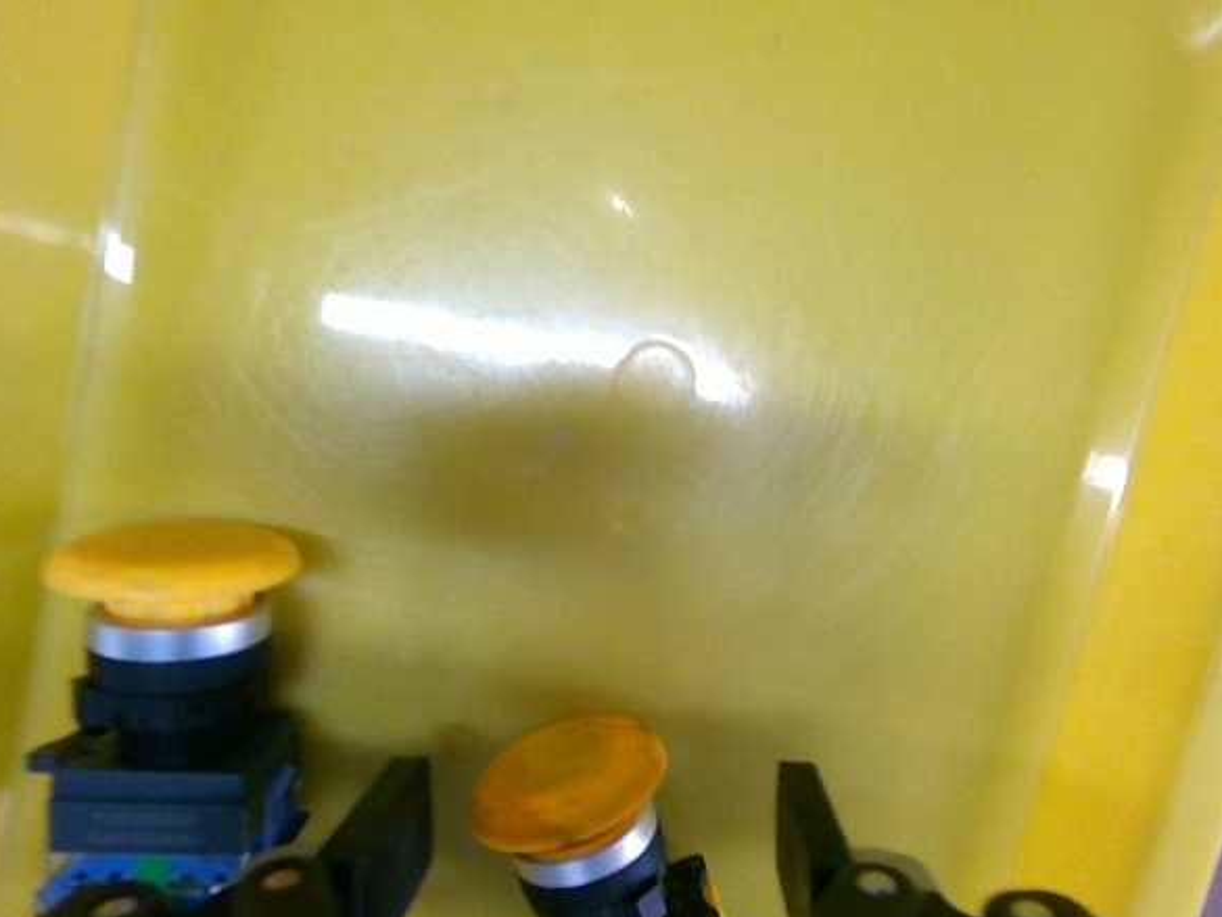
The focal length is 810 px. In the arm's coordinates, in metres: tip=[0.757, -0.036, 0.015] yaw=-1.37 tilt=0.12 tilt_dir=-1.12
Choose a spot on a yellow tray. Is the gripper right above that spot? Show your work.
Yellow tray: pixel (778, 381)
Going straight down, the gripper lands at: (607, 798)
Gap right in the picture: about 0.039 m
Gap up in the picture: about 0.085 m
Picture right, in the arm's axes = (cos(yaw), sin(yaw)) = (cos(-1.37), sin(-1.37)) = (0.199, -0.980)
Picture up, in the arm's axes = (-sin(yaw), cos(yaw)) = (0.980, 0.199)
Move = gap right * picture right + gap up * picture up = 0.039 * (0.199, -0.980) + 0.085 * (0.980, 0.199) = (0.091, -0.021) m
Target = tip + move = (0.757, -0.036) + (0.091, -0.021) = (0.848, -0.057) m
Distance to move = sqrt(0.091^2 + (-0.021)^2) = 0.093 m
Lined up (within 0.02 m)? 0.093 >= 0.02, so no
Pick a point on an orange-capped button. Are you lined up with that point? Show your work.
Orange-capped button: pixel (569, 788)
Going straight down, the gripper lands at: (607, 798)
Gap right in the picture: about -0.007 m
Gap up in the picture: about 0.006 m
Picture right, in the arm's axes = (cos(yaw), sin(yaw)) = (cos(-1.37), sin(-1.37)) = (0.199, -0.980)
Picture up, in the arm's axes = (-sin(yaw), cos(yaw)) = (0.980, 0.199)
Move = gap right * picture right + gap up * picture up = -0.007 * (0.199, -0.980) + 0.006 * (0.980, 0.199) = (0.004, 0.008) m
Target = tip + move = (0.757, -0.036) + (0.004, 0.008) = (0.761, -0.028) m
Distance to move = sqrt(0.004^2 + 0.008^2) = 0.009 m
Lined up (within 0.02 m)? 0.009 < 0.02, so yes
